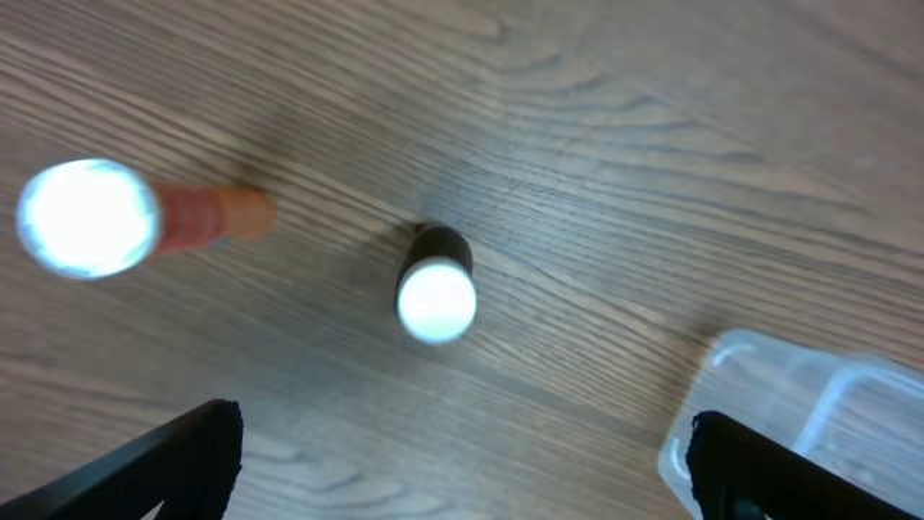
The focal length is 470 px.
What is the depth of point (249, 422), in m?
0.28
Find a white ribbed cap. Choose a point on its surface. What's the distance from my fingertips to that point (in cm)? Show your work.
Where the fingertips would meet: at (460, 427), depth: about 9.5 cm
White ribbed cap: at (438, 298), depth: about 17.4 cm
Forward = object depth - fingertip depth = 17.4 - 9.5 = 7.9 cm
Right of the fingertips: about -0.9 cm
Down from the fingertips: about -2.0 cm
Straight-line distance = sqrt(forward^2 + right^2 + down^2) = sqrt(7.9^2 + (-0.9)^2 + (-2.0)^2) = 8.2 cm
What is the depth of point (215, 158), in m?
0.26
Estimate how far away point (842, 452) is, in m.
0.32
